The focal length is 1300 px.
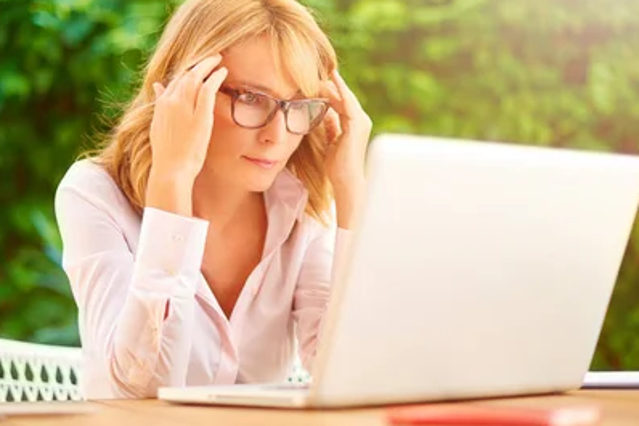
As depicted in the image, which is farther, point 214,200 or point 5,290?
point 5,290

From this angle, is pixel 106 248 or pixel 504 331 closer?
pixel 504 331

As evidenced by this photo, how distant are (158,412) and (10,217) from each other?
8.97ft

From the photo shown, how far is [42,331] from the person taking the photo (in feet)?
13.4

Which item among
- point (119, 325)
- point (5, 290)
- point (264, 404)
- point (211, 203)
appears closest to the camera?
point (264, 404)

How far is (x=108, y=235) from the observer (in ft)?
7.23

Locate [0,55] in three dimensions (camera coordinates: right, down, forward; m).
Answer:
(-1.01, -0.50, 4.09)

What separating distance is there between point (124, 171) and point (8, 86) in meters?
1.80

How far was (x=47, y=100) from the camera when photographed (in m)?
4.13

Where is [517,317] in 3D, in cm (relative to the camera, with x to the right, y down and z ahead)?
(24, 12, 156)

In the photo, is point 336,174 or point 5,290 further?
point 5,290

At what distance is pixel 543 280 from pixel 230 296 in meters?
0.94

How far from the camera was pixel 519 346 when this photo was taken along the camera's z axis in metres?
1.61

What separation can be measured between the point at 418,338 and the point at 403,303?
0.06 m

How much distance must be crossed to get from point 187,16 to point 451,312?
1.09 meters

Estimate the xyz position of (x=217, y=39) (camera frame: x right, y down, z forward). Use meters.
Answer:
(-0.18, -0.31, 2.30)

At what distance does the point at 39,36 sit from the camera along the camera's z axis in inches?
160

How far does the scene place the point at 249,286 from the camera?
235 centimetres

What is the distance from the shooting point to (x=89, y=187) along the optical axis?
225cm

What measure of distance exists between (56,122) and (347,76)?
0.94 m

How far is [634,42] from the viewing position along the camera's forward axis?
4.25m

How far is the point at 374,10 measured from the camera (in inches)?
165

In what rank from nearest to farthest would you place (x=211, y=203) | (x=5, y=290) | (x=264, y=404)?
1. (x=264, y=404)
2. (x=211, y=203)
3. (x=5, y=290)
